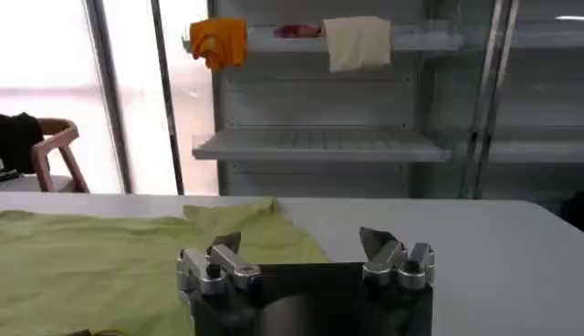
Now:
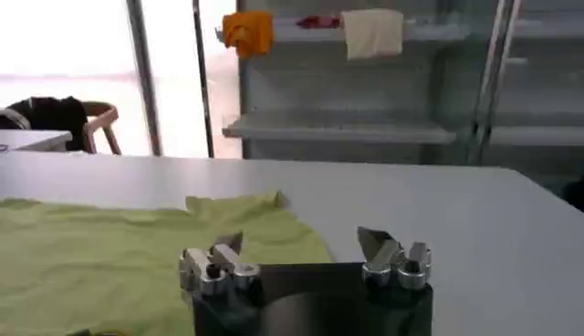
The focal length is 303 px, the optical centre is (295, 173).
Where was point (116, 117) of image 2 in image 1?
[76, 136]
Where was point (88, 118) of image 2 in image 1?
[45, 137]
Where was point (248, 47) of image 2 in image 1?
[219, 58]
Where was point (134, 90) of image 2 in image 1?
[97, 106]
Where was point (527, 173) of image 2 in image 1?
[521, 189]
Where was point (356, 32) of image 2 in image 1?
[339, 42]
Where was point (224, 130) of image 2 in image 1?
[194, 150]
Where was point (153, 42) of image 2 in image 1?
[118, 54]
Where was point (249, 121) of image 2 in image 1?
[225, 140]
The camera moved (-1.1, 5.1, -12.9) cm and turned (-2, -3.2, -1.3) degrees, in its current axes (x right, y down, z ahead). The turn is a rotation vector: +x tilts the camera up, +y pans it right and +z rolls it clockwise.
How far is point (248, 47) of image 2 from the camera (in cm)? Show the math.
In image 1: (219, 58)
Lens distortion: small
Corrected for the turn = (219, 58) rotated by (2, 3.2, 1.3) degrees = (239, 46)
Shift in x = 239 - 248 = -9 px, too small to triangulate
Depth ≈ 109.5 cm
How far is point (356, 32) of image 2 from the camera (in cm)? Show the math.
In image 1: (339, 42)
Lens distortion: small
Corrected for the turn = (339, 42) rotated by (2, 3.2, 1.3) degrees = (360, 29)
Shift in x = 360 - 356 = 4 px, too small to triangulate
Depth ≈ 104.3 cm
